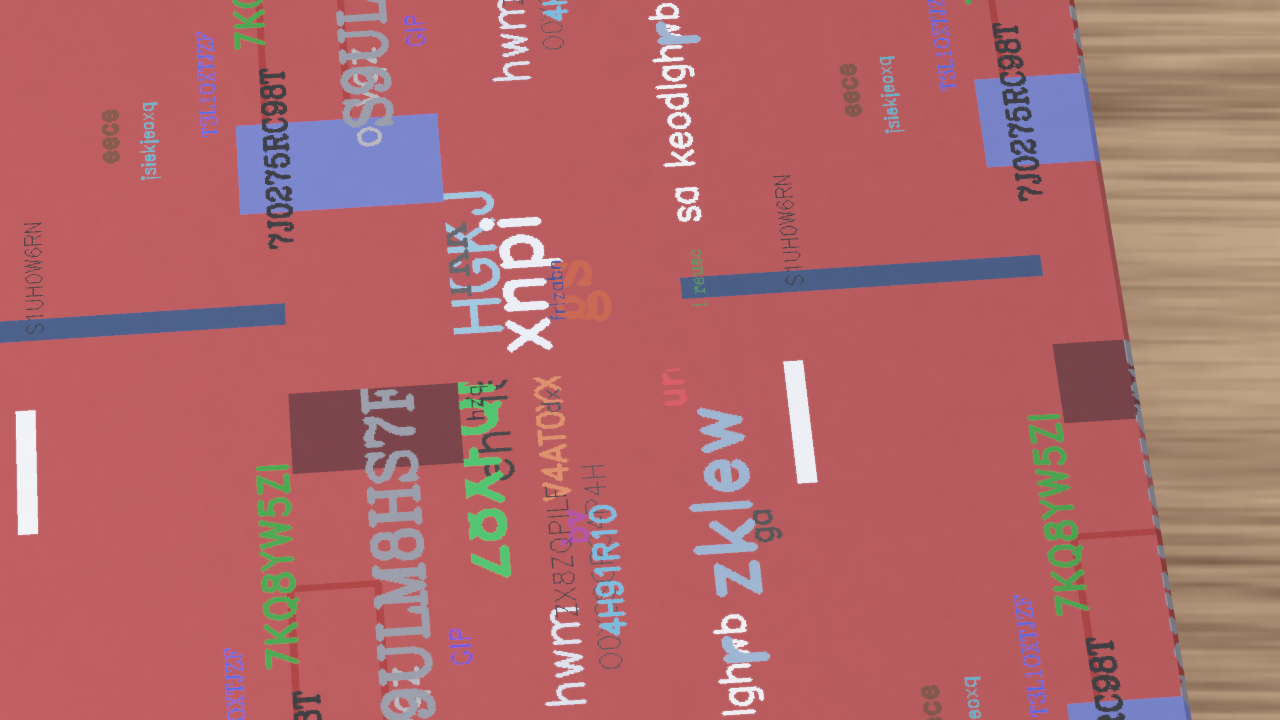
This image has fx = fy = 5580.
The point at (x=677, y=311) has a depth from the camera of 74 centimeters.
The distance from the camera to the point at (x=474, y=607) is 72 centimeters.
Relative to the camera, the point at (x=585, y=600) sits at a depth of 72 centimeters.
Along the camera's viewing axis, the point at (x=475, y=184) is 75 centimeters out.
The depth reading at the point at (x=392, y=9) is 77 centimeters.
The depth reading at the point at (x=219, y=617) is 71 centimeters.
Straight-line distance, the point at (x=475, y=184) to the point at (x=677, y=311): 3 centimeters.
